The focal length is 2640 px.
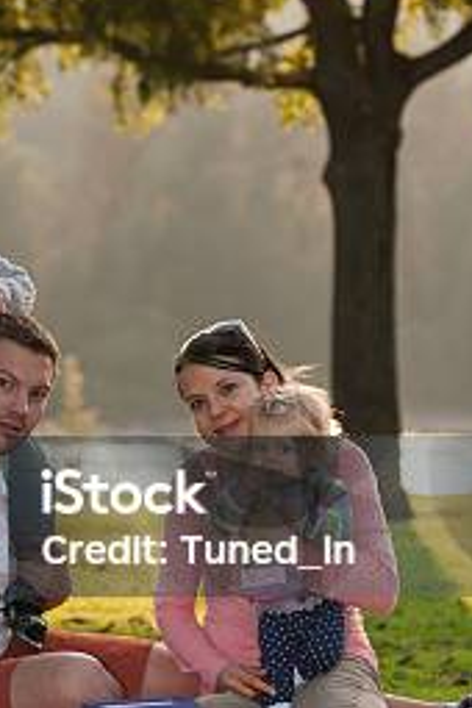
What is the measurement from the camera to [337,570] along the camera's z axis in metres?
7.83

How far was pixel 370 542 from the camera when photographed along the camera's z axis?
309 inches

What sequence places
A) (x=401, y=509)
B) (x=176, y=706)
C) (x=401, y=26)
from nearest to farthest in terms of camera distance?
1. (x=176, y=706)
2. (x=401, y=509)
3. (x=401, y=26)

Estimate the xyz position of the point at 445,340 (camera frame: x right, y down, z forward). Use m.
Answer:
(6.18, -0.42, 78.22)

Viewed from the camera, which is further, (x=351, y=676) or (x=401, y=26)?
(x=401, y=26)

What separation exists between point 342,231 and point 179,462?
514 inches

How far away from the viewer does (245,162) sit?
79.6 m

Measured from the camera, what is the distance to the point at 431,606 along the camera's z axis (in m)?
14.7

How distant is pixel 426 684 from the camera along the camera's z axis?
1033cm

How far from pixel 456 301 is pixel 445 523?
198 ft

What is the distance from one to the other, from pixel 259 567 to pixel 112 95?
50.6 feet

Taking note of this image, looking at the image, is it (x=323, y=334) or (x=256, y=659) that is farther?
(x=323, y=334)

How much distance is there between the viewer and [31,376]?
7779mm

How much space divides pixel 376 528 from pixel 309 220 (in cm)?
6984

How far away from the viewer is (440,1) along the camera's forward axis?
22216 millimetres

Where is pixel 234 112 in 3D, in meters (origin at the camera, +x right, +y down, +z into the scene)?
(-0.04, -7.22, 78.68)

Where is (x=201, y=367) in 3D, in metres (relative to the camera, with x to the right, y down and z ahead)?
(-0.10, 0.04, 7.93)

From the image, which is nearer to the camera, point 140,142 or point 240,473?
point 240,473

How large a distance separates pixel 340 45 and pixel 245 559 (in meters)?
13.7

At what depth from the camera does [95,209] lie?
79719 millimetres

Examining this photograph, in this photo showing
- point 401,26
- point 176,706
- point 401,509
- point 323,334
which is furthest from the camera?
point 323,334

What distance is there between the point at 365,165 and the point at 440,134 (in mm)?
59158

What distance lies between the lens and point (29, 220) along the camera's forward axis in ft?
258
